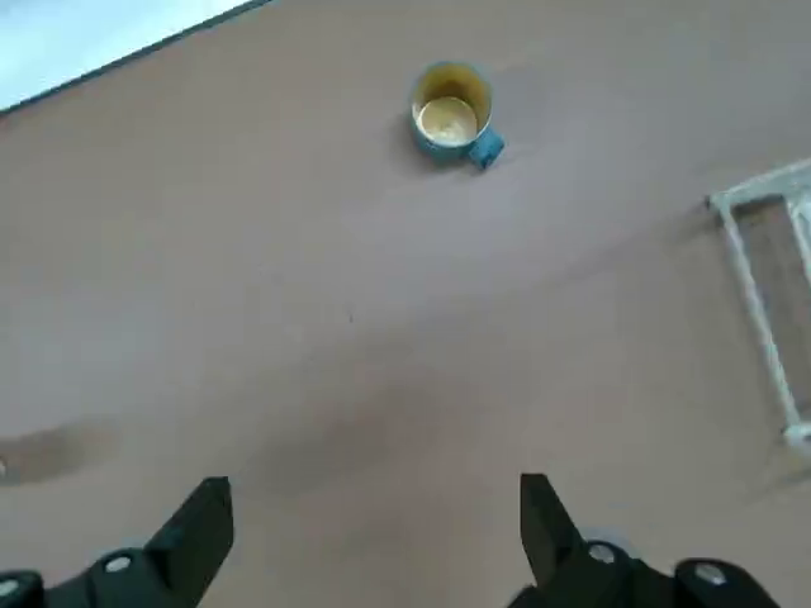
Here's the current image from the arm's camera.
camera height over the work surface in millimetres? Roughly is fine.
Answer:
The camera is at 582 millimeters.
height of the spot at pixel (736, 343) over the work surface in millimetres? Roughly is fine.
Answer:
It's 0 millimeters up.
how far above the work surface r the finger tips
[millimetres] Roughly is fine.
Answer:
The drop is 431 millimeters.
